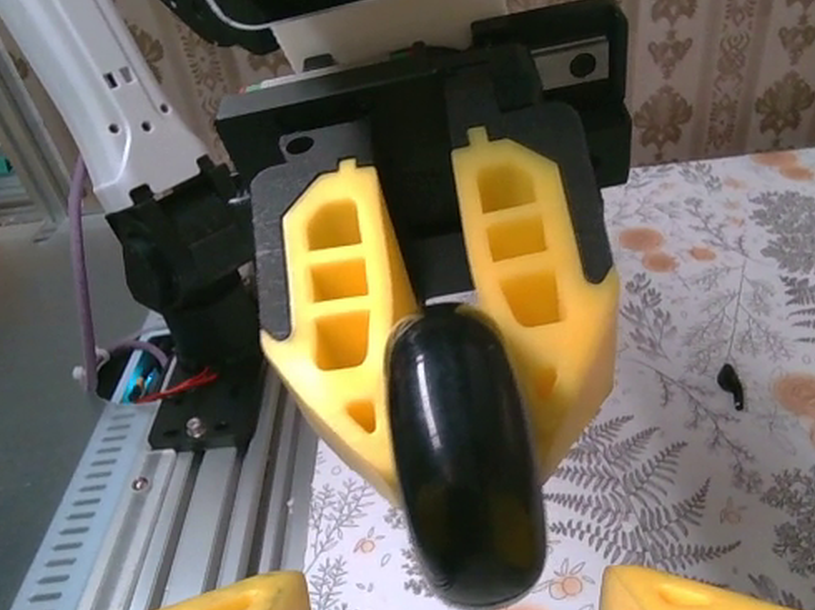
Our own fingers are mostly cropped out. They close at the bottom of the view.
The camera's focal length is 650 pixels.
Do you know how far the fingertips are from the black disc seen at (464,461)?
2.1 cm
